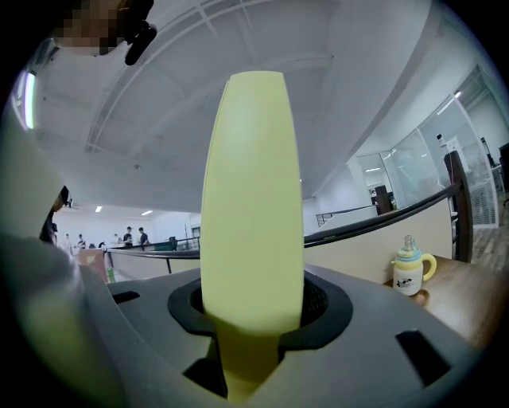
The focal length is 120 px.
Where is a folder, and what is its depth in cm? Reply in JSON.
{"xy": [253, 214], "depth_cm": 6.3}
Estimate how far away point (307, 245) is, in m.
0.445
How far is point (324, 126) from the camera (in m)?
2.592
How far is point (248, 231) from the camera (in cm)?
6.2
